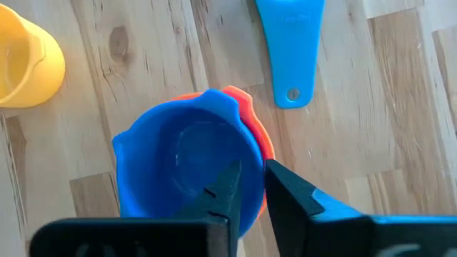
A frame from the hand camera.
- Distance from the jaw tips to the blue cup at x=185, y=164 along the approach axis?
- The axial distance from the jaws to the blue cup at x=185, y=164 is 4cm.
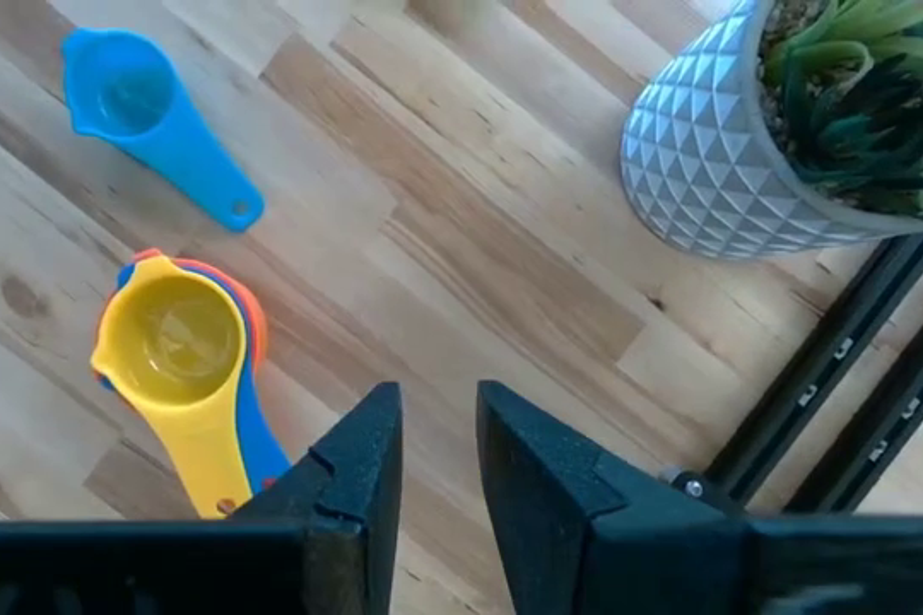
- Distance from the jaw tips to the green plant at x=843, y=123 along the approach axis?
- The axial distance from the jaws to the green plant at x=843, y=123 is 13cm.
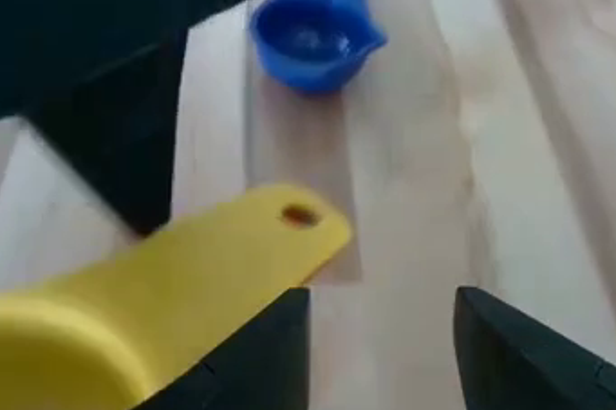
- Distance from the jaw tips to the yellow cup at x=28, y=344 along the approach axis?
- The axial distance from the jaws to the yellow cup at x=28, y=344 is 1cm.
